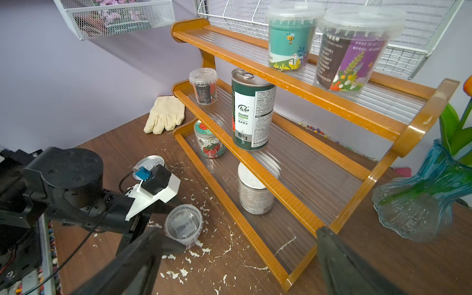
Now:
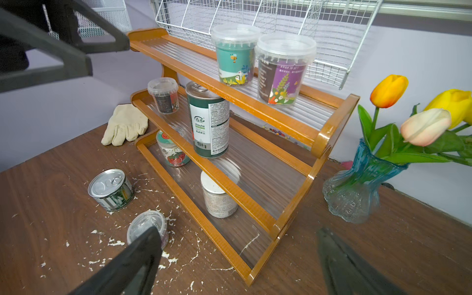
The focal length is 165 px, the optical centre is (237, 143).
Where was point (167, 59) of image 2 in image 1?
[212, 47]
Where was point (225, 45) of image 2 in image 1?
[283, 23]
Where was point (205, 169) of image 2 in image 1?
[245, 161]
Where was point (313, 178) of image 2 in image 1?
[375, 180]
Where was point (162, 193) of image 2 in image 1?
[197, 182]
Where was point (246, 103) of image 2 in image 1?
[302, 89]
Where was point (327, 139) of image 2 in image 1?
[422, 132]
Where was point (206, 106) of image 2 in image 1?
[253, 94]
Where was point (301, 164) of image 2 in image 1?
[355, 165]
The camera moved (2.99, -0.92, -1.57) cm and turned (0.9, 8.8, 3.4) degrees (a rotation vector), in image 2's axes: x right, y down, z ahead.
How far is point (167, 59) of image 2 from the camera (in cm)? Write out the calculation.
Same point in image 1: (212, 47)
Lens distortion: small, but non-square pixels can throw off triangulation
Depth by eye ≈ 31.4 cm
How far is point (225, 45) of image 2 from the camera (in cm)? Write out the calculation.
Same point in image 1: (283, 23)
Lens distortion: small, but non-square pixels can throw off triangulation
Depth by eye ≈ 20.8 cm
